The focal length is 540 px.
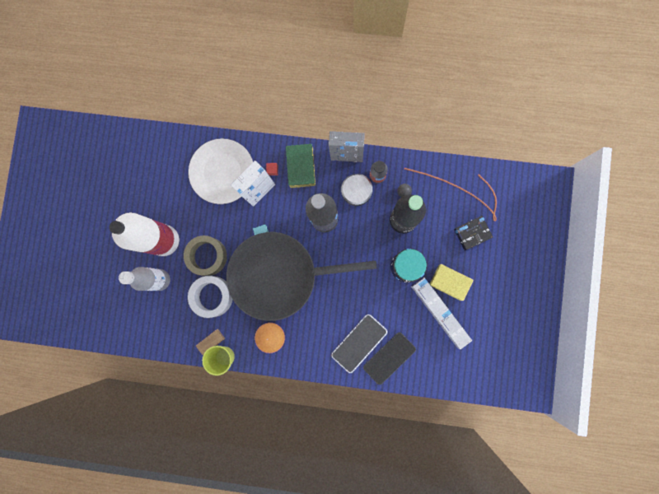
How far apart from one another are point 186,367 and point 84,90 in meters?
1.367

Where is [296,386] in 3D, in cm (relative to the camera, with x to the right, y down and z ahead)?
(-14.2, 61.1, 237.5)

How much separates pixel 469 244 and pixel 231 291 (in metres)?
0.655

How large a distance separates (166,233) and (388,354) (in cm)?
67.3

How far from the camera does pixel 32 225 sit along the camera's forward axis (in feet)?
5.080

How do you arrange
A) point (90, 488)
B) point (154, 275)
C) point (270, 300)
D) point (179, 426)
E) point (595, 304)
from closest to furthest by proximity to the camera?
1. point (595, 304)
2. point (154, 275)
3. point (270, 300)
4. point (179, 426)
5. point (90, 488)

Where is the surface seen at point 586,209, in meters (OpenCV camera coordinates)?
(0.655, -0.095, 1.381)

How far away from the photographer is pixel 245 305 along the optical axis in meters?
1.474

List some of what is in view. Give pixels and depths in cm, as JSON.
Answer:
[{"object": "can", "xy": [357, 189], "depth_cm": 148.2}, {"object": "bottle", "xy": [322, 212], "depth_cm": 128.1}, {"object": "phone", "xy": [359, 343], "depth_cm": 147.3}]

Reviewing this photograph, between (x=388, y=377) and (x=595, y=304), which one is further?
(x=388, y=377)

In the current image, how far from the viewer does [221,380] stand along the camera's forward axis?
2391 mm

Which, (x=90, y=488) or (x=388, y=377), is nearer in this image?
(x=388, y=377)

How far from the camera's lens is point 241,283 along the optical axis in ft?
4.937

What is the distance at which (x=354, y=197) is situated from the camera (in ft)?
4.856

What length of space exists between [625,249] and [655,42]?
3.102 ft

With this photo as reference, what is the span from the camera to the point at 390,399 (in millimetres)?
2353

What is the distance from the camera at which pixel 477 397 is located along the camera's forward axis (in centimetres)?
145.6

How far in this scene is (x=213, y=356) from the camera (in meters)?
1.473
